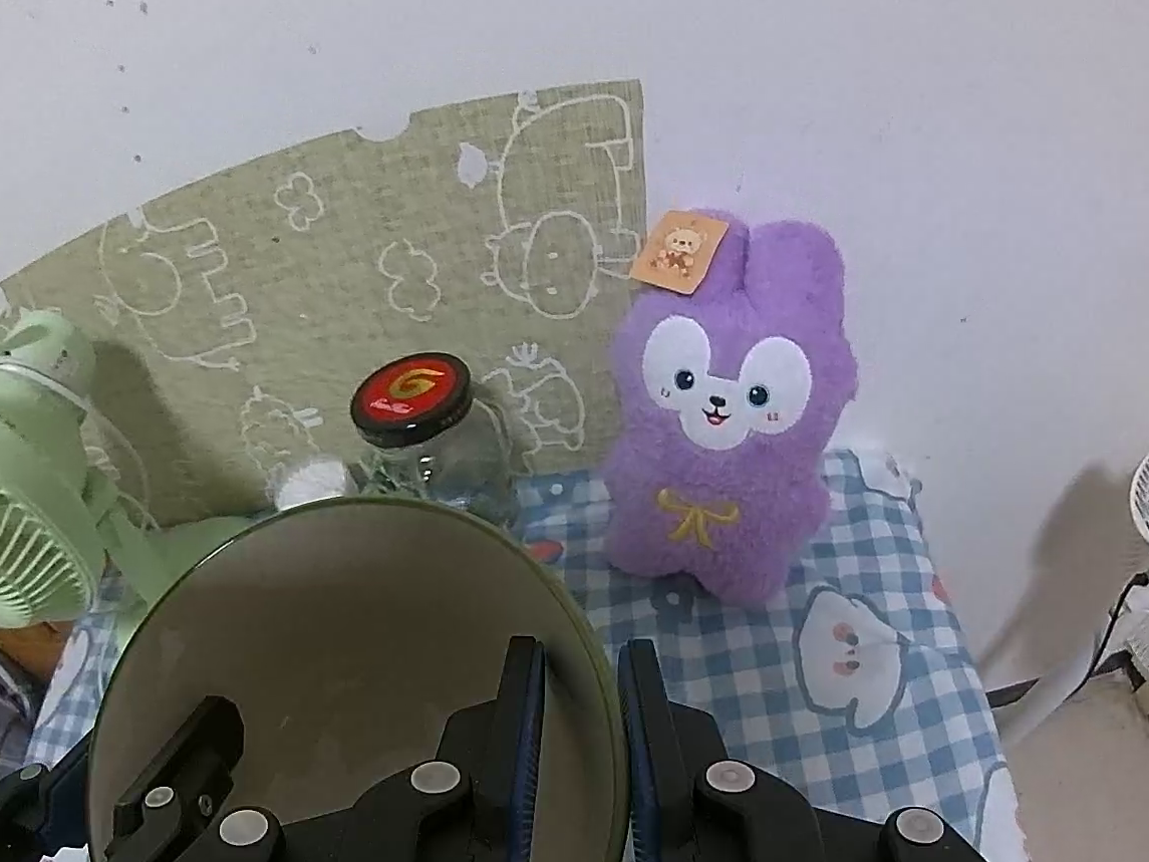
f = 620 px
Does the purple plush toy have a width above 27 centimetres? no
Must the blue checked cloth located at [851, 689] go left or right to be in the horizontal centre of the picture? left
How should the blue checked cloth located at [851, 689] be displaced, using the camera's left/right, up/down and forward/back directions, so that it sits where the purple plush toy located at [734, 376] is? 7.6 centimetres to the left / 16.9 centimetres up / 1.2 centimetres back
